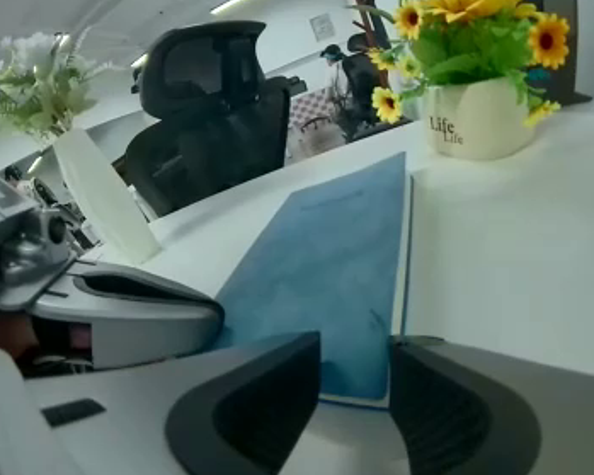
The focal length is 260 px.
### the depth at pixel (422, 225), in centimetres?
approximately 17.2cm

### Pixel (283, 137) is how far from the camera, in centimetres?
approximately 76.5cm

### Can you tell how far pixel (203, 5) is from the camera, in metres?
approximately 3.475m

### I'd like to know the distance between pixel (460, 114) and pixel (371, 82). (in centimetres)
approximately 230.3cm

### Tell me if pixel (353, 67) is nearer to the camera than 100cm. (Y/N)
N

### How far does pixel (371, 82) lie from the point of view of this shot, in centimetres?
approximately 202.0cm

